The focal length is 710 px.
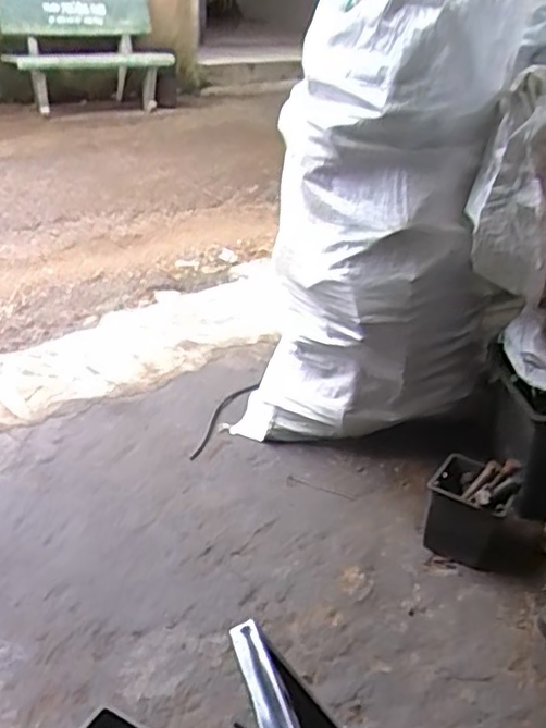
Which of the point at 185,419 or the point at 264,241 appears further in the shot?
the point at 264,241

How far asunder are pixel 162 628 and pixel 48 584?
0.663 ft

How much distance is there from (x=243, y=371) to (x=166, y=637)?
78.5 cm

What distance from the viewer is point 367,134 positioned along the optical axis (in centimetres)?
119.4

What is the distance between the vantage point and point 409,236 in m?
1.196

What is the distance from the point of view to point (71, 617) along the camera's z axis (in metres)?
1.031

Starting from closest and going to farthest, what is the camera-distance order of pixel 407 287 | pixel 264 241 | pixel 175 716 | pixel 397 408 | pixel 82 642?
pixel 175 716
pixel 82 642
pixel 407 287
pixel 397 408
pixel 264 241

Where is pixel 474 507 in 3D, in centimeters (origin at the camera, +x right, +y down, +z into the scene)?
(32.7, 23.4, 113.5)

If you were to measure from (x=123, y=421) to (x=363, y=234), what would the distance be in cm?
63.5

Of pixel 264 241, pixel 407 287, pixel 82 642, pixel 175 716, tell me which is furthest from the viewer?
pixel 264 241

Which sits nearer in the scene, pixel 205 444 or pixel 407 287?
pixel 407 287

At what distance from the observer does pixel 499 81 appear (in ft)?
3.872

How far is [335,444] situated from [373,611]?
0.422 meters

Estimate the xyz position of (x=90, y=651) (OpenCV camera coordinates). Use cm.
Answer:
(-26.3, 41.4, 98.9)

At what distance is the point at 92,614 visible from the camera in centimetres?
103.4

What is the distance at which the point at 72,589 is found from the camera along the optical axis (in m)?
1.073

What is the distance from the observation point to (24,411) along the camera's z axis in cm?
153.5

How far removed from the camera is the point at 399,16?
1183mm

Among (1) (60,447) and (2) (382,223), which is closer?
(2) (382,223)

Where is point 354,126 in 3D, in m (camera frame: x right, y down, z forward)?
(0.133, -0.387, 1.194)

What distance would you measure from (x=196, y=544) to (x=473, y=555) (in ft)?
1.522

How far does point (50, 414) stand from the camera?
151.5 cm

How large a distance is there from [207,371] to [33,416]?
15.93 inches
